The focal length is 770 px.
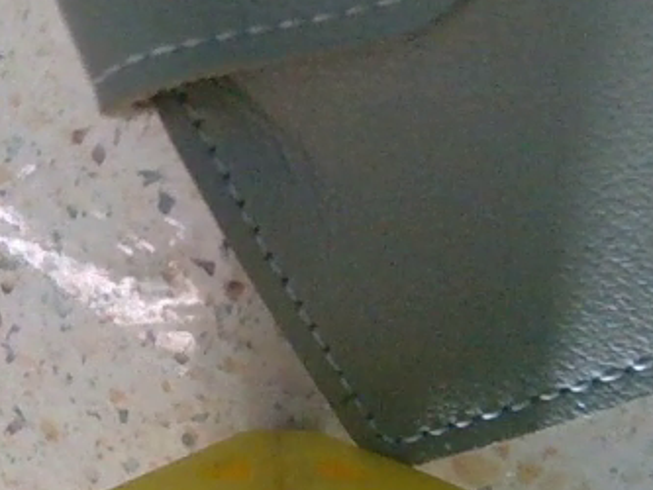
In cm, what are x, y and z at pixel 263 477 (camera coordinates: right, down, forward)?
(-0.6, 2.3, 7.8)

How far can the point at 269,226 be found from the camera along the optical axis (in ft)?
0.27

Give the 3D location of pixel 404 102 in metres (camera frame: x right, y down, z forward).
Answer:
(0.008, -0.014, 0.075)

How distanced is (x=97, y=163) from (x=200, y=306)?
0.02 m

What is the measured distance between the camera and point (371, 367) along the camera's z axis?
0.08 metres

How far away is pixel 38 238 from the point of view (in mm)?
94

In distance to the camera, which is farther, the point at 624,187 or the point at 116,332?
the point at 116,332

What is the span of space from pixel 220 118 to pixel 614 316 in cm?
4.4

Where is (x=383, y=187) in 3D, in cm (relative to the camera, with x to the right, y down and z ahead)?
(0.6, -0.6, 7.8)

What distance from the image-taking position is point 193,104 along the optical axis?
3.09 inches

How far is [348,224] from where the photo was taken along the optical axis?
8.0 cm

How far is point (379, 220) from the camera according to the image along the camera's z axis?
7.9 centimetres

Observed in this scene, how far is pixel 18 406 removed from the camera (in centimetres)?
10.0

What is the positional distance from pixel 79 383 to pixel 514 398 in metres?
0.05

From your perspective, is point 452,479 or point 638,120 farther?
point 452,479

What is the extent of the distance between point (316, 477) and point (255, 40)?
0.04 metres

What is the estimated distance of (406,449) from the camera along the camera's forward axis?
8.6 centimetres

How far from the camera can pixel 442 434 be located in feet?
0.28

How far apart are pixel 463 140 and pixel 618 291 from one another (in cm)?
2.1
